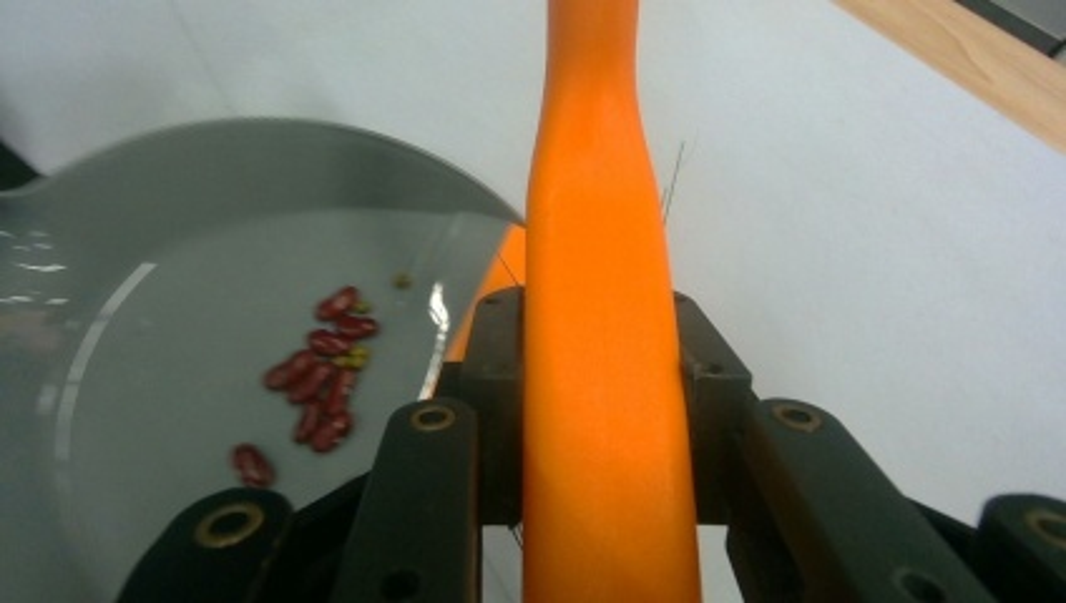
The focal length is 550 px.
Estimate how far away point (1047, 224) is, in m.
0.225
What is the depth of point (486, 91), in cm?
25.0
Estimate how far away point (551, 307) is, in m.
0.083
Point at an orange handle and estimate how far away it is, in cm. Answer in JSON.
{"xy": [609, 516], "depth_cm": 6.8}
